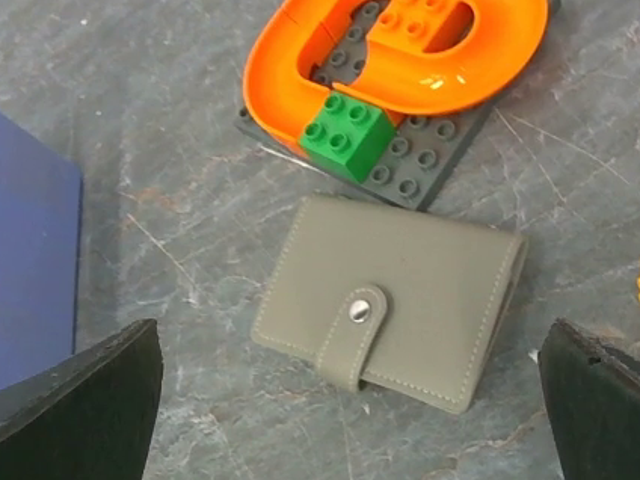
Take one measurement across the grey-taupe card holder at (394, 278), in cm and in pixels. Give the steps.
Real size ≈ 7.5 cm
Edge pixels: (366, 380), (408, 212)
Size in the image = √((408 - 366)² + (380 - 212)²) = 173 px
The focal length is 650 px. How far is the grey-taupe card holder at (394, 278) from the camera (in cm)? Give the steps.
Distance = focal length × real size / size in the image = 650 × 7.5 / 173 = 28.2 cm
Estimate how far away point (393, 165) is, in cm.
30.4
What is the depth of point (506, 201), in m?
0.284
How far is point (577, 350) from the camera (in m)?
0.125
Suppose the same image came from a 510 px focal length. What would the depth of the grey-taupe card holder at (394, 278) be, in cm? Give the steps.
Distance = focal length × real size / size in the image = 510 × 7.5 / 173 = 22.1 cm
